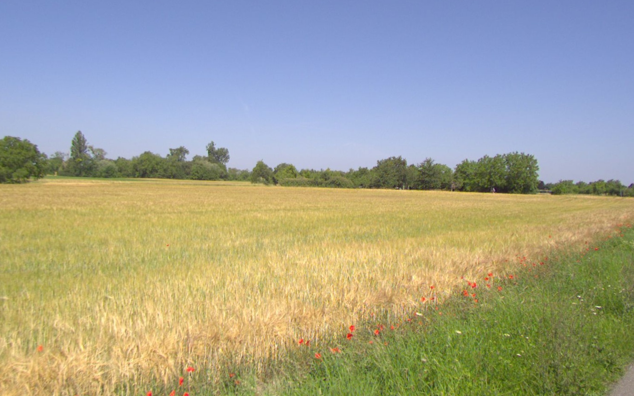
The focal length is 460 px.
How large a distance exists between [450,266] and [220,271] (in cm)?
441

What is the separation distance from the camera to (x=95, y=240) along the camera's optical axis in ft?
37.9

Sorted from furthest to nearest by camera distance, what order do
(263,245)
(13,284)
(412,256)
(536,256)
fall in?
(263,245) > (412,256) > (536,256) > (13,284)

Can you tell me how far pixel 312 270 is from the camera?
8530 millimetres

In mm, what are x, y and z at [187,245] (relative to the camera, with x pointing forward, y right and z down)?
(11573, -3357, 1180)

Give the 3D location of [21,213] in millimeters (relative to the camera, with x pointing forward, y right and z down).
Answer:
(18150, -12426, 630)

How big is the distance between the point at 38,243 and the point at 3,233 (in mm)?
2498

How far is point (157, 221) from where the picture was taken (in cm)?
1648

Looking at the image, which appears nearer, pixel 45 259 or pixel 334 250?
pixel 45 259

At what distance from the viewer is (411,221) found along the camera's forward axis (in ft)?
69.4

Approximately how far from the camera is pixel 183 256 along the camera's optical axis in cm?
1035

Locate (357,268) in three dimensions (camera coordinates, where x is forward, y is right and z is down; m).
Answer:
(8.91, 0.76, 1.31)

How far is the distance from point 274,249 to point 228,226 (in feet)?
15.5

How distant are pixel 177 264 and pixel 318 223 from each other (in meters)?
9.85

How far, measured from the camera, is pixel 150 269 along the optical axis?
8.97m

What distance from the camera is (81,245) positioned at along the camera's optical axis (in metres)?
11.0

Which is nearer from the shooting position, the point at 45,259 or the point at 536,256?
the point at 45,259

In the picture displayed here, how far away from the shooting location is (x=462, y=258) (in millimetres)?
9629

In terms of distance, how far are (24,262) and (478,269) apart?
8379 mm

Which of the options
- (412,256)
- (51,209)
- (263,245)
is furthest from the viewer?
(51,209)

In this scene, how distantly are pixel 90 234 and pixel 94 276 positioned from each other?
19.3ft

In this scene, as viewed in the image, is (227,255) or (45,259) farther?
(227,255)

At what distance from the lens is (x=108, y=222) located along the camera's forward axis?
15795mm
